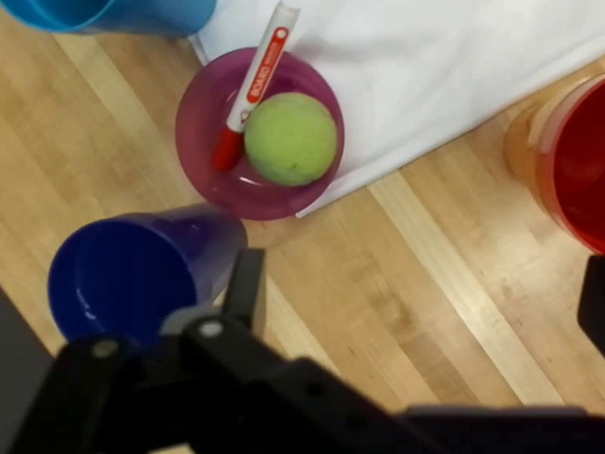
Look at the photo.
Query: Now determine: the dark blue cup located at 125,279 or the purple bowl located at 195,125, which is farther from the camera?
(1) the dark blue cup (2) the purple bowl
Result: (2)
Query: Depth of the spot at 16,327 minus depth of the red-capped marker located at 262,69?
(1) 1355 millimetres (2) 2676 millimetres (3) 5283 millimetres (4) 10430 millimetres
Result: (1)
Query: Is the spot at 173,254 nearer to the camera than the spot at 293,41, or the other way round?
(1) the spot at 173,254 (2) the spot at 293,41
Result: (1)
Query: So how much further back is the spot at 452,354 than the green ball located at 291,140, then?
(1) 120 millimetres (2) 80 millimetres
Result: (2)
Query: What is the Euclidean distance between the purple bowl located at 195,125 and the green ball located at 291,140?
(1) 84 millimetres (2) 140 millimetres (3) 233 millimetres (4) 50 millimetres
Result: (1)
Query: Taking 200 millimetres as the threshold, is the white cloth located at 446,15 beyond it from the camera?
(1) Yes (2) No
Result: (1)
Query: What's the range from the camera to the spot at 555,15?
(1) 390 millimetres (2) 105 millimetres (3) 202 millimetres
Result: (1)
Query: What's the distance from my viewpoint to the spot at 115,30?
(1) 341 millimetres (2) 205 millimetres (3) 123 millimetres
Result: (1)
